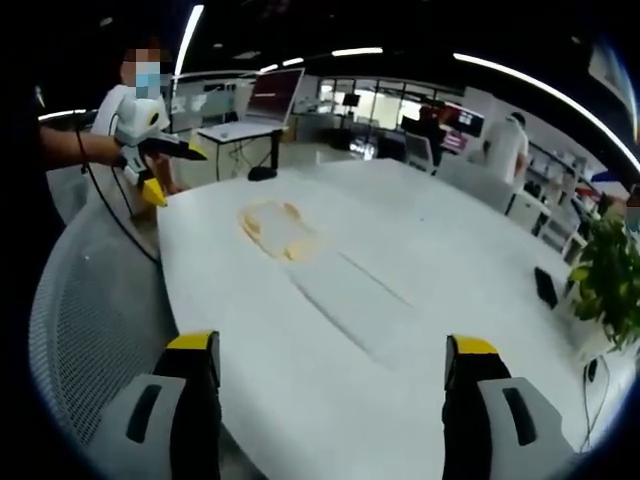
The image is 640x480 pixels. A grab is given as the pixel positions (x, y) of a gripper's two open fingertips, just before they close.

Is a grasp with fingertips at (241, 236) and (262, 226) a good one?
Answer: Yes

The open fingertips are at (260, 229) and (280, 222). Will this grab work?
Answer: No

